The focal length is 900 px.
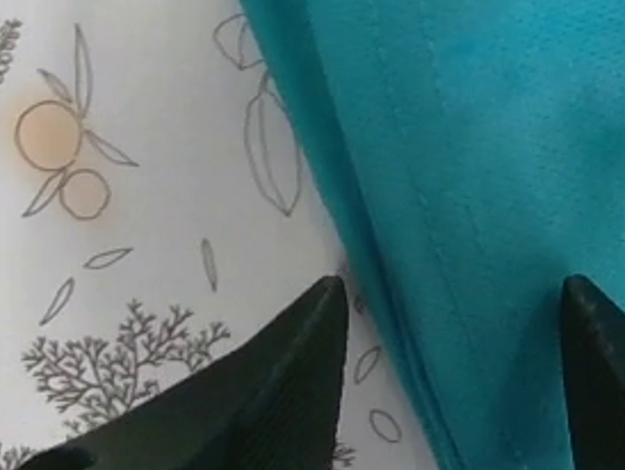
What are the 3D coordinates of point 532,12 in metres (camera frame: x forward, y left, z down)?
(0.130, -0.033, -0.033)

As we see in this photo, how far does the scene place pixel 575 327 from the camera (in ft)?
0.391

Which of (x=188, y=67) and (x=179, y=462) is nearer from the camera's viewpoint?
(x=179, y=462)

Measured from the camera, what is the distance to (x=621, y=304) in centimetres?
14.4

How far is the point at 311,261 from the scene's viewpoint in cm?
15.4

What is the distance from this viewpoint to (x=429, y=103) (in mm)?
134

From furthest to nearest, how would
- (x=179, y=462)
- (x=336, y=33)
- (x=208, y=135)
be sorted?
(x=208, y=135), (x=336, y=33), (x=179, y=462)

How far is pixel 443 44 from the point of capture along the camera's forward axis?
5.17 inches

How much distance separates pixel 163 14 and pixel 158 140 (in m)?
0.020

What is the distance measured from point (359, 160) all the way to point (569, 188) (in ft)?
0.111

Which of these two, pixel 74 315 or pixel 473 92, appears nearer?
pixel 473 92

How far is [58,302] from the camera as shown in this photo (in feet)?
0.527

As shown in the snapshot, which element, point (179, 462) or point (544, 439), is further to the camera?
point (544, 439)

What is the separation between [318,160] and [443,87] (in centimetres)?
2.4

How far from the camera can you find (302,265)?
0.506 feet

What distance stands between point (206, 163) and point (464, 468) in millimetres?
67

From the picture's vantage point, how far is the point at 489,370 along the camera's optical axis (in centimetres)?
14.7

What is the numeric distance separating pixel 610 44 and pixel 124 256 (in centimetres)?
8.7

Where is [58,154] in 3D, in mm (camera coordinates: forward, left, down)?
(154, 41, -13)

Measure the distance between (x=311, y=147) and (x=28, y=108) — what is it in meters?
0.046

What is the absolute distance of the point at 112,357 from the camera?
0.533 ft

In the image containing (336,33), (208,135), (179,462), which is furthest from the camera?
(208,135)

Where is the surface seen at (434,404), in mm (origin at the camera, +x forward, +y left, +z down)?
(151, -21, 28)
